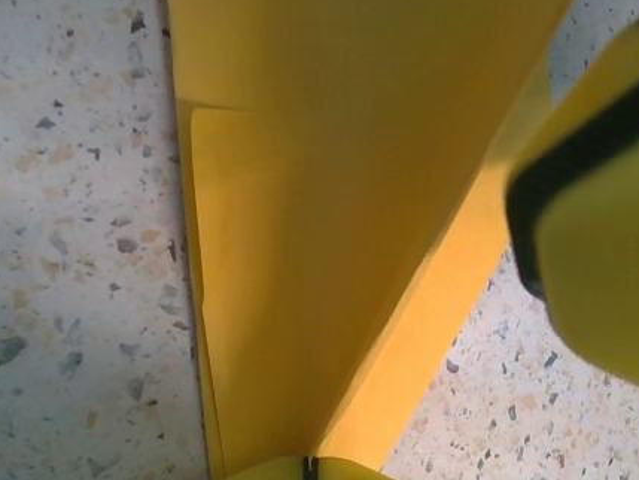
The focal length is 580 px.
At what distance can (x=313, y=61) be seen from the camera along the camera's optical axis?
4.03 inches

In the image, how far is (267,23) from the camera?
3.81 inches

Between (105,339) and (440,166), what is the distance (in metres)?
0.072

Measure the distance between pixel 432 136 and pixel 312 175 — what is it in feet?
0.099

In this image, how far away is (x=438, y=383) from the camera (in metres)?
0.115

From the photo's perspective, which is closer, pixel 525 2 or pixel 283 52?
pixel 283 52

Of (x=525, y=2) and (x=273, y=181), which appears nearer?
(x=273, y=181)

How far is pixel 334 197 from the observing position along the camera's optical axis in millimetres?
102

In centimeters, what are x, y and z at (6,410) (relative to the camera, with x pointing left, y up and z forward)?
(4.0, -2.2, 7.1)

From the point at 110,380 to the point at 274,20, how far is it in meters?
0.063

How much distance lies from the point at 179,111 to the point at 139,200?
0.049 ft

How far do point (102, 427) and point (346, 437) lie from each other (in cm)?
4.3

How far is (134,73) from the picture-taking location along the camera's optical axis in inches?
3.30

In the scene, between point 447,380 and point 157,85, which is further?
point 447,380

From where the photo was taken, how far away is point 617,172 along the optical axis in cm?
4.8

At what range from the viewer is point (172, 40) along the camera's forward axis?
87mm

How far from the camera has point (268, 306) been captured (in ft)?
0.305

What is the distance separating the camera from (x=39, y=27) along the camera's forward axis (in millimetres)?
77

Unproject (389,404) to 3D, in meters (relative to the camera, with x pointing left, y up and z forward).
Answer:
(-0.013, -0.031, 0.107)

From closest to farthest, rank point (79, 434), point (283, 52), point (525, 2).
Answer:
point (79, 434), point (283, 52), point (525, 2)

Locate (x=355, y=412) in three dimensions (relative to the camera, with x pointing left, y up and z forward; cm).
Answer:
(-0.6, -3.1, 10.2)

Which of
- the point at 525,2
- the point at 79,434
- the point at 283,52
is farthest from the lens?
the point at 525,2

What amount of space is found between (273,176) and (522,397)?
0.078m
